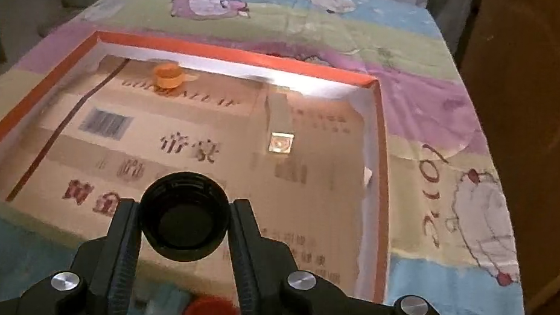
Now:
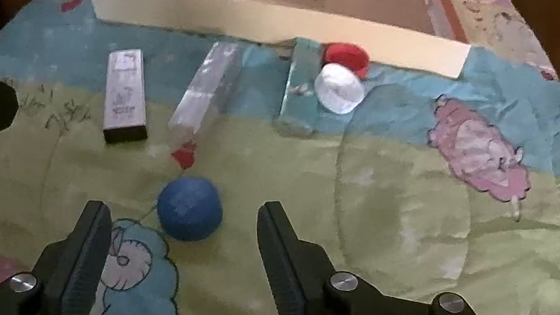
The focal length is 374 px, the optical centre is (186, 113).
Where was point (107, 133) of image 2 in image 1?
out of view
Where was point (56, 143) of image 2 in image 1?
out of view
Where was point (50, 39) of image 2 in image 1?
out of view
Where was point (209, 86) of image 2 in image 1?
out of view
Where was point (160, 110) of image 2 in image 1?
out of view
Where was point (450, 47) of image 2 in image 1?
out of view
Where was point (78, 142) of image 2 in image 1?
out of view
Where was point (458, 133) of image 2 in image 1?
out of view
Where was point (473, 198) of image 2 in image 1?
out of view
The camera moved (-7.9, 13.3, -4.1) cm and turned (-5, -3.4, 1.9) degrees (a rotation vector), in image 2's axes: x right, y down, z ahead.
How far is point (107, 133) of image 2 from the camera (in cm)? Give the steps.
Match in image 1: out of view, so can't triangulate
Estimated depth ≈ 20.9 cm
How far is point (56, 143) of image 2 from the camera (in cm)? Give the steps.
Match in image 1: out of view, so can't triangulate
Estimated depth ≈ 21.5 cm
